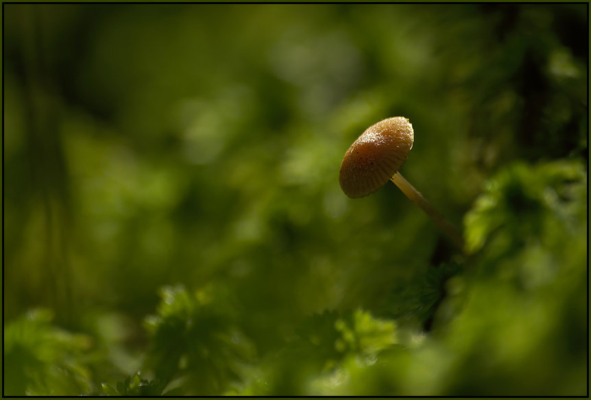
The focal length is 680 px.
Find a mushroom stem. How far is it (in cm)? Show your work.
Position in the image: (428, 209)
Edges: (393, 175), (463, 250)
Size in the image = sqrt((463 - 393)^2 + (250 - 175)^2) = 103 px
Actual size ≈ 1.1 cm
Distance from the camera = focal length * actual size / size in the image = 680 * 1.1 / 103 = 7.3 cm
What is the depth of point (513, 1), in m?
0.084
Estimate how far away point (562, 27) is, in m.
0.087
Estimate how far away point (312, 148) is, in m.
0.093
